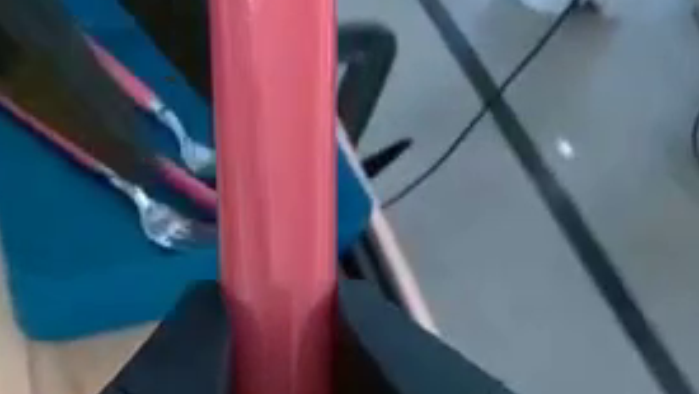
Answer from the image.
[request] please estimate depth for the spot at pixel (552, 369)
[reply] ~157 centimetres
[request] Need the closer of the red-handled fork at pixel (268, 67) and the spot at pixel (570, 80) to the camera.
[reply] the red-handled fork at pixel (268, 67)
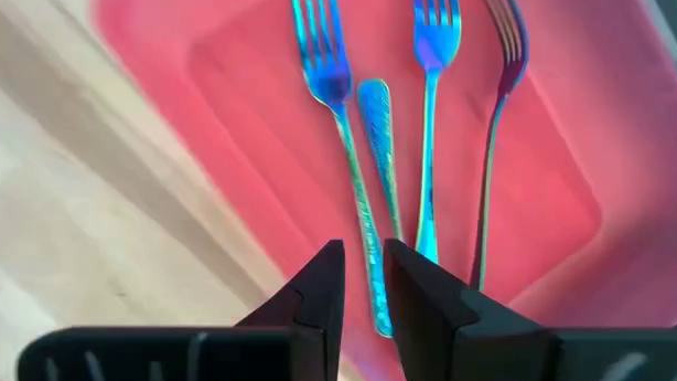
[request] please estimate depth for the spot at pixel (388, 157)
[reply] ~20 centimetres
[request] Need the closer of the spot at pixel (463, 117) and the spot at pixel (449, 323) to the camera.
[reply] the spot at pixel (449, 323)
